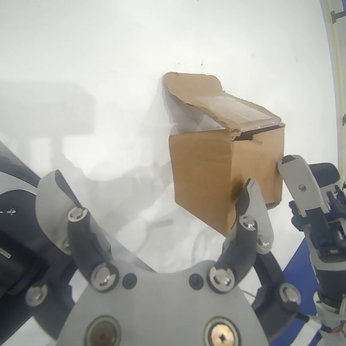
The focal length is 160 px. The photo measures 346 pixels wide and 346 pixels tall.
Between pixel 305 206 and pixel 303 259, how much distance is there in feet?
1.751

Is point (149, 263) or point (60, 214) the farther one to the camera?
point (149, 263)

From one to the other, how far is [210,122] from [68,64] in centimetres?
15.5

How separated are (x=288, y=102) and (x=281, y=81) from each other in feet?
0.150

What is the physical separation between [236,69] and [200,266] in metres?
0.236

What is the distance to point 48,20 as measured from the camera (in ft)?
0.326

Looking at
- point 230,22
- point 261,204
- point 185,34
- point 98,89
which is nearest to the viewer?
point 261,204

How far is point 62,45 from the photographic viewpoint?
10.8 cm

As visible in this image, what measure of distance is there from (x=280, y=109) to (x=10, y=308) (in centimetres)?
78.6

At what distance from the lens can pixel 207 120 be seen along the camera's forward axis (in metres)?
0.196

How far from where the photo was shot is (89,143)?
132mm

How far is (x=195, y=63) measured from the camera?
172mm

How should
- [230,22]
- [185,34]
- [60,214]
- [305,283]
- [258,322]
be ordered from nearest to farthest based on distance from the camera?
[258,322] → [60,214] → [185,34] → [230,22] → [305,283]

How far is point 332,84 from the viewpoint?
388 mm

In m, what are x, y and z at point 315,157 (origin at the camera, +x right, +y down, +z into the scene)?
(0.370, -0.039, 0.405)

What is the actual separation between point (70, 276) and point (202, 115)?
18.9 cm

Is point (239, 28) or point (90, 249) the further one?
point (239, 28)

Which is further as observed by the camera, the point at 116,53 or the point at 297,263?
the point at 297,263

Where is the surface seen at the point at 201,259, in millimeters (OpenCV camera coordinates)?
(44, 136, 245)

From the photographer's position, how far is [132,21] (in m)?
0.130

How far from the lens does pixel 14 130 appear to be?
0.339ft

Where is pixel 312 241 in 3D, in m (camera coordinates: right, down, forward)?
(0.133, 0.065, 0.147)

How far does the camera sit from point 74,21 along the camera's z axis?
0.356ft
